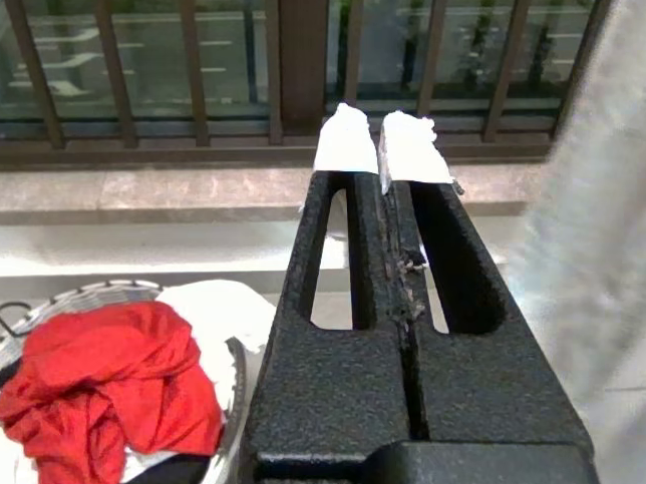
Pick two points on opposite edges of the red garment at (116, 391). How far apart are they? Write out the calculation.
Real size: about 21.8 cm
Opposite edges: (11, 437), (198, 357)
Size in pixels = sqrt((198 - 11)^2 + (437 - 357)^2) = 203 px
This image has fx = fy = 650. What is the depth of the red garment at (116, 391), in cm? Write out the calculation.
Distance from the camera = focal length * real size / size in pixels = 650 * 21.8 / 203 = 69.8 cm
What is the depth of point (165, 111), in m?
1.126
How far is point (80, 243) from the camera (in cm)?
119.4
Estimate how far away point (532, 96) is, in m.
1.104
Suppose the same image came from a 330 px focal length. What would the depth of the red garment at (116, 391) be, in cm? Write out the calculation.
Distance from the camera = focal length * real size / size in pixels = 330 * 21.8 / 203 = 35.4 cm
